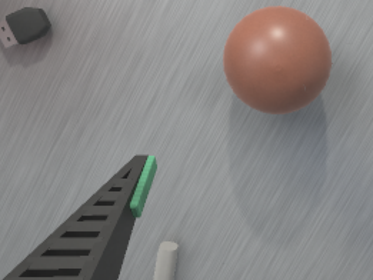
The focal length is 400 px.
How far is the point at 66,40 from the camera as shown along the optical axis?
25.3cm

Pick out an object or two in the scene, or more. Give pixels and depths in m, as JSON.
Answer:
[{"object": "ball", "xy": [277, 60], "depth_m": 0.177}]

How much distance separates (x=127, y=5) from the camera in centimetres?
23.9

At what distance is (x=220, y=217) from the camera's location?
10.59 inches

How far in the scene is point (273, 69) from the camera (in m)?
0.178
